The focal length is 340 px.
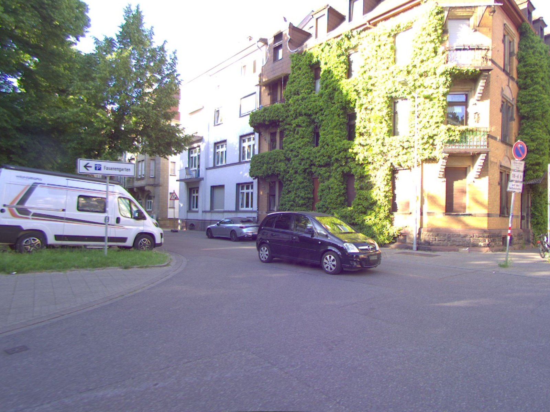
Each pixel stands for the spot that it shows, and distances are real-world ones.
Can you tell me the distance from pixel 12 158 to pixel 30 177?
23.8ft

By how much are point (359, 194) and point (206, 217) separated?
1621 cm

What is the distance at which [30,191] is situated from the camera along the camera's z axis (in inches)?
398

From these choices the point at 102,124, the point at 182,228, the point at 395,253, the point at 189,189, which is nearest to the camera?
the point at 395,253

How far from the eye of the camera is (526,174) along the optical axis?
59.8ft

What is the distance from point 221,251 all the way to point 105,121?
7.42 meters

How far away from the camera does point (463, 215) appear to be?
15579mm

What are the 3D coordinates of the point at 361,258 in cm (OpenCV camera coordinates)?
(221, 129, 868)

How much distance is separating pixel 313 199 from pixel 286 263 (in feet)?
37.6

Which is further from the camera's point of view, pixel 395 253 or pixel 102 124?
pixel 102 124

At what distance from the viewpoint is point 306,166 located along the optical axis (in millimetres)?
20723

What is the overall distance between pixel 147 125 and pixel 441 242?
14948mm

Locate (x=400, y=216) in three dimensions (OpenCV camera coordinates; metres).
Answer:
(6.13, 0.49, 16.53)

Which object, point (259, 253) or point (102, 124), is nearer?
point (259, 253)

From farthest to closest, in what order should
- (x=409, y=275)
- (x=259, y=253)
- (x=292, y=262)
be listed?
1. (x=259, y=253)
2. (x=292, y=262)
3. (x=409, y=275)

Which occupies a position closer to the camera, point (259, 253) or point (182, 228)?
point (259, 253)

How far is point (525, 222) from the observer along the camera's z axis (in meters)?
19.7

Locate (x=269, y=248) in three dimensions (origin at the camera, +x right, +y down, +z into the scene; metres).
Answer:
(-0.17, 1.28, 10.69)

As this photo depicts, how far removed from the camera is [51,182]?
415 inches

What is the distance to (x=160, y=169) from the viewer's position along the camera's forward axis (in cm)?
3800

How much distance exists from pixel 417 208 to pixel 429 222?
0.82m

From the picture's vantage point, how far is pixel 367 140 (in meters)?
17.4

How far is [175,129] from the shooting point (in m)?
16.0
